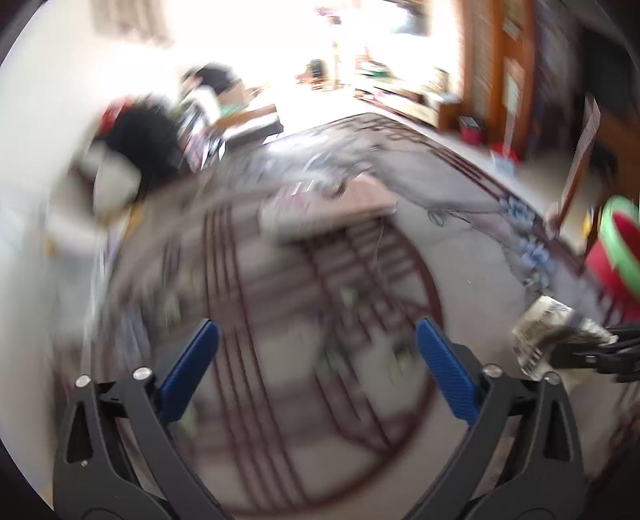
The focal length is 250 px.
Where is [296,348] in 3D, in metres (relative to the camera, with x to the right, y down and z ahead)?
(-0.020, 0.088, 0.210)

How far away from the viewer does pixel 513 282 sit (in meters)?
0.20

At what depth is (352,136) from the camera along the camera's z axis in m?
0.50

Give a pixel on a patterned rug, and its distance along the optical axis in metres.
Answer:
(280, 400), 0.179 metres

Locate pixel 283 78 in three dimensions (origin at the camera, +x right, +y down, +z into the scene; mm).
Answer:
(-665, -3288, 3814)

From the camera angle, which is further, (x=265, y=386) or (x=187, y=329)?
(x=187, y=329)

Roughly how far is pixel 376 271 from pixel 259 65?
4.85m

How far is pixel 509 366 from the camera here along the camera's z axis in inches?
6.00

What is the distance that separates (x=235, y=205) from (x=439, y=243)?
311 millimetres

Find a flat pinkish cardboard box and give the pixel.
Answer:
[336, 208]

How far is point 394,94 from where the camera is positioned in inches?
98.17

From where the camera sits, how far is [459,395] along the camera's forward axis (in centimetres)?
6.4

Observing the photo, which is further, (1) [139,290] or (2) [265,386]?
(1) [139,290]

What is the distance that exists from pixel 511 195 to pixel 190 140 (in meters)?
1.38

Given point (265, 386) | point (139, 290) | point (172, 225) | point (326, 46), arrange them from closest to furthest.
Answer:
point (265, 386) < point (139, 290) < point (172, 225) < point (326, 46)

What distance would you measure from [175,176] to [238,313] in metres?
0.62

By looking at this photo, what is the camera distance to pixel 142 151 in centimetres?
54.6

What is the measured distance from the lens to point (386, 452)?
0.14 m

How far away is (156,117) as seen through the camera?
564 millimetres
